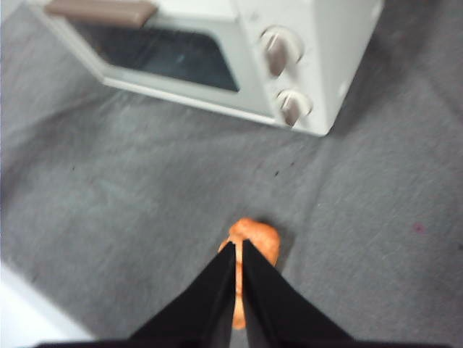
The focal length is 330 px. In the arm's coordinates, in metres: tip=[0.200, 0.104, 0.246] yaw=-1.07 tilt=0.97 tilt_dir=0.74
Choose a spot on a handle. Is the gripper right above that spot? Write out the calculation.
Handle: at (114, 12)
Spot straight below the gripper: (311, 327)
Gap right in the image ~ -0.123 m
Gap up in the image ~ 0.233 m
Image right, in the arm's axes = (cos(yaw), sin(yaw)) = (cos(-1.07), sin(-1.07)) = (0.480, -0.877)
Image up, in the arm's axes = (-sin(yaw), cos(yaw)) = (0.877, 0.480)
Move = gap right * image right + gap up * image up = -0.123 * (0.480, -0.877) + 0.233 * (0.877, 0.480) = (0.145, 0.220) m
Goal = tip + move = (0.200, 0.104) + (0.145, 0.220) = (0.345, 0.324) m
Length of the move = sqrt(0.145**2 + 0.220**2) = 0.263 m
Lined up (within 0.02 m)? 0.263 >= 0.02, so no
